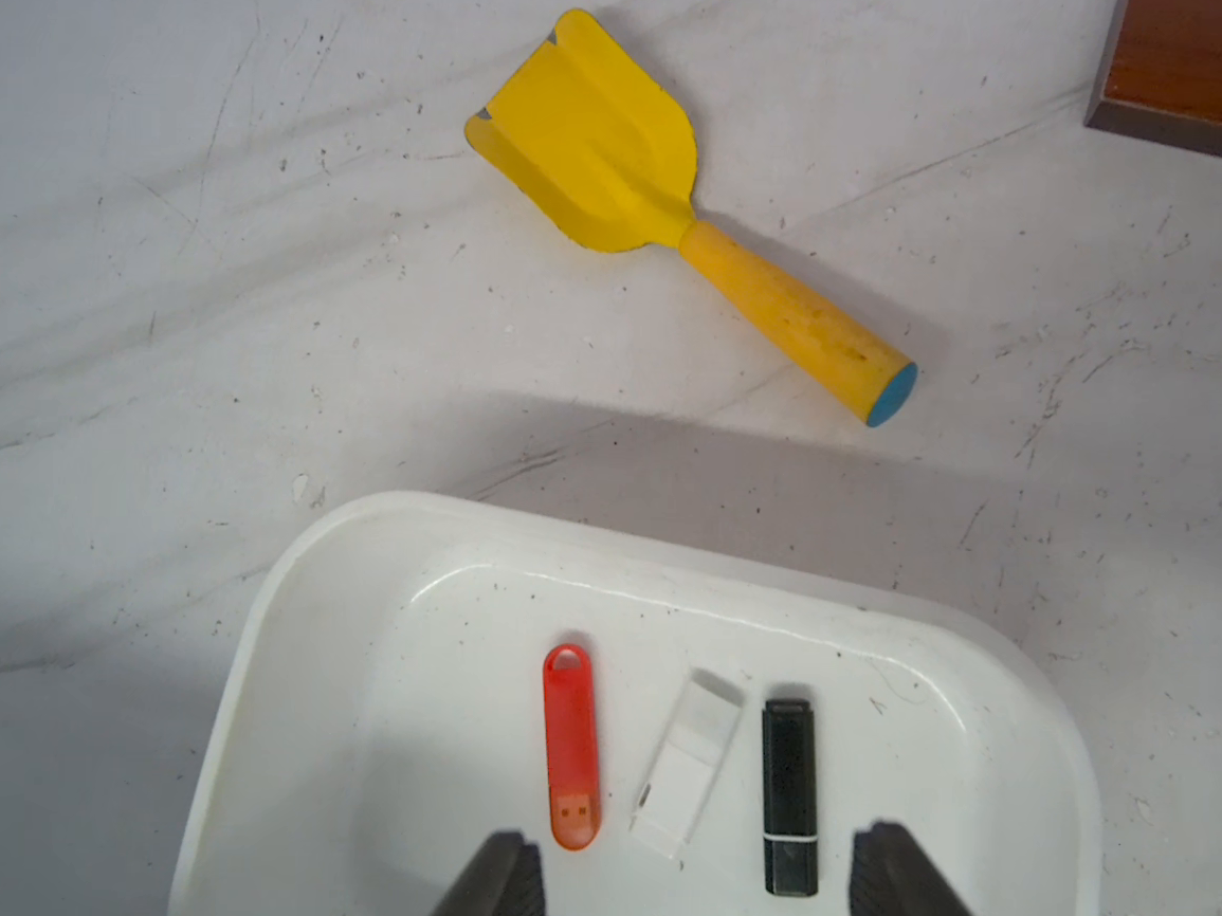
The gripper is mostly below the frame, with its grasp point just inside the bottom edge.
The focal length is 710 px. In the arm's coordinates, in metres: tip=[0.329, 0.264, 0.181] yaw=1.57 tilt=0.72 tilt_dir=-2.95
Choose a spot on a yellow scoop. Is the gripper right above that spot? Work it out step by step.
Yellow scoop: pixel (585, 128)
Spot straight below the gripper: (765, 737)
Offset right in the image ≈ -0.070 m
Offset up in the image ≈ 0.222 m
Image right, in the arm's axes = (cos(yaw), sin(yaw)) = (cos(1.57), sin(1.57)) = (0.001, 1.000)
Image up, in the arm's axes = (-sin(yaw), cos(yaw)) = (-1.000, 0.001)
Move = offset right · image right + offset up · image up = -0.070 · (0.001, 1.000) + 0.222 · (-1.000, 0.001) = (-0.222, -0.070) m
Target = tip + move = (0.329, 0.264) + (-0.222, -0.070) = (0.107, 0.194) m
Length of the move = √((-0.222)² + (-0.070)²) = 0.233 m
Lined up (within 0.02 m)? 0.233 ≥ 0.02, so no
